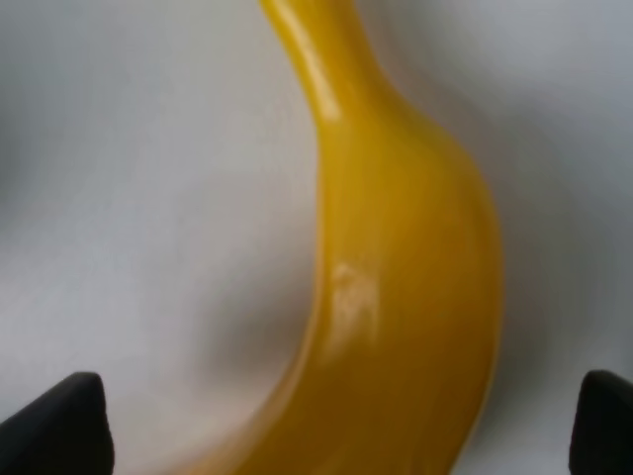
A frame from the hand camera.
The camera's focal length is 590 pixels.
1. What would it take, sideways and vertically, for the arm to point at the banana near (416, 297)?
1.5 cm right and 2.1 cm up to line up with the banana near (416, 297).
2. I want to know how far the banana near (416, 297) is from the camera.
About 11.2 cm.
